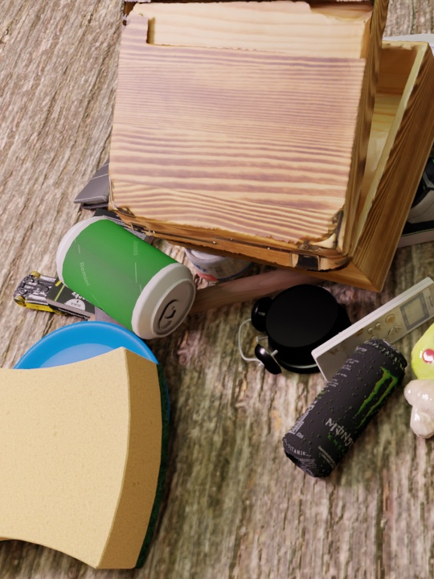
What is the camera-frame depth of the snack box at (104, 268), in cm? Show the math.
Opposite edges: (58, 248), (167, 318)
Real size parallel to the image plane ~ 16.4 cm
Size in the image = sqrt((167 - 58)**2 + (318 - 248)**2) = 130 px
Focal length ~ 740 px
Distance = focal length * real size / size in the image = 740 * 16.4 / 130 = 93.4 cm
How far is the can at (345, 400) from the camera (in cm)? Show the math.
Opposite edges: (394, 347), (297, 466)
Real size parallel to the image plane ~ 14.2 cm
Size in the image = sqrt((394 - 297)**2 + (466 - 347)**2) = 154 px
Distance = focal length * real size / size in the image = 740 * 14.2 / 154 = 68.2 cm
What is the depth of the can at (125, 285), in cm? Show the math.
Opposite edges: (63, 236), (185, 318)
Real size parallel to the image plane ~ 15.7 cm
Size in the image = sqrt((185 - 63)**2 + (318 - 236)**2) = 147 px
Distance = focal length * real size / size in the image = 740 * 15.7 / 147 = 79.0 cm
